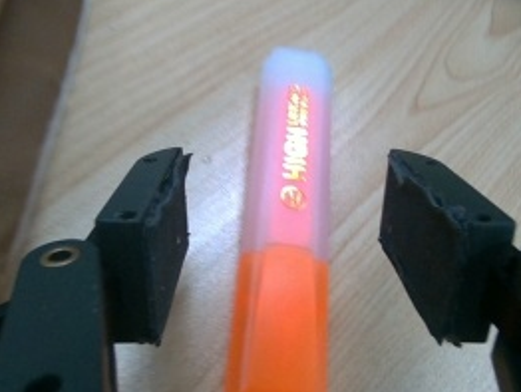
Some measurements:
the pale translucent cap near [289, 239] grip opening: 0.9 in.
